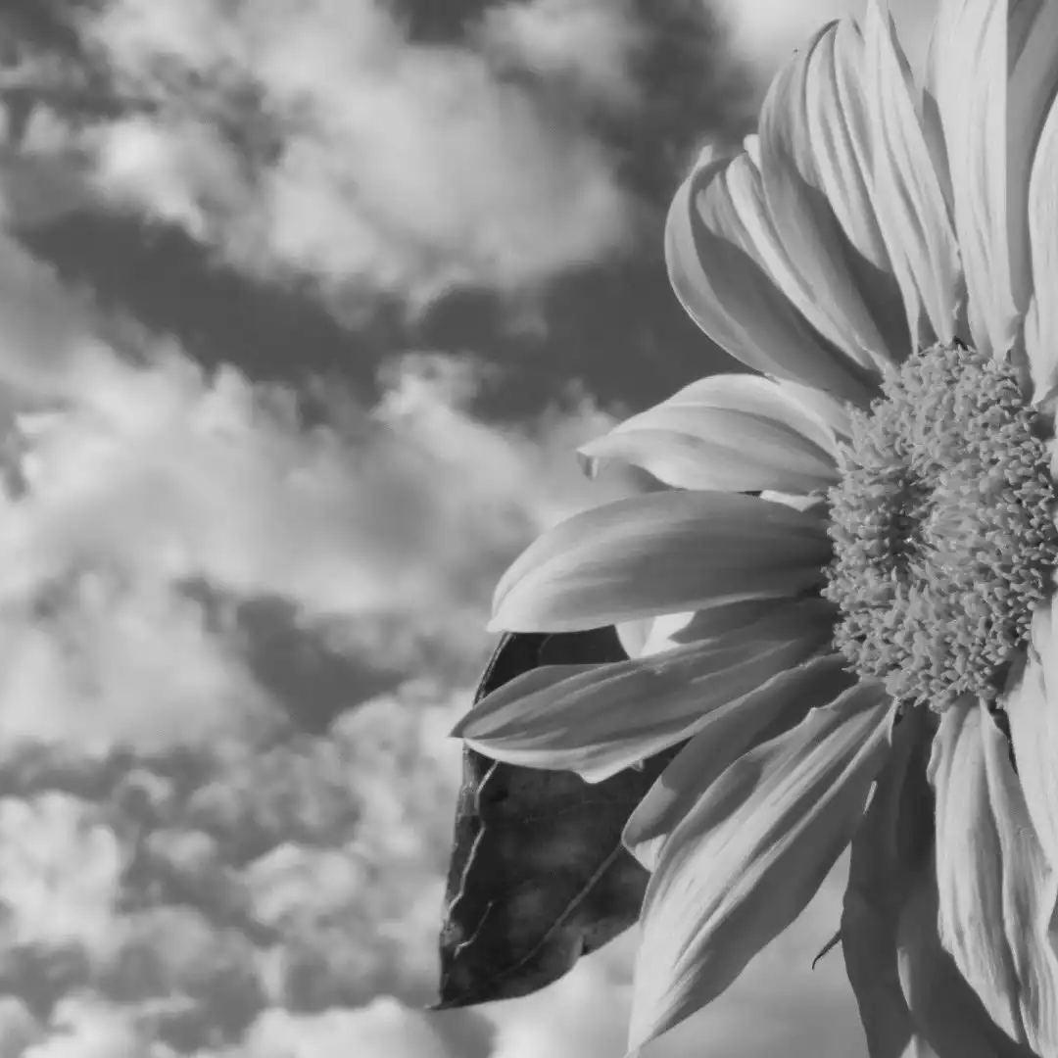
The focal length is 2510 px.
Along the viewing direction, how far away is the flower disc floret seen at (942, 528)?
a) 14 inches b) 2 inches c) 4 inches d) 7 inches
a
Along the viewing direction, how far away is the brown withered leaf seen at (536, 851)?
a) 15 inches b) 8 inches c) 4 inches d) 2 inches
a
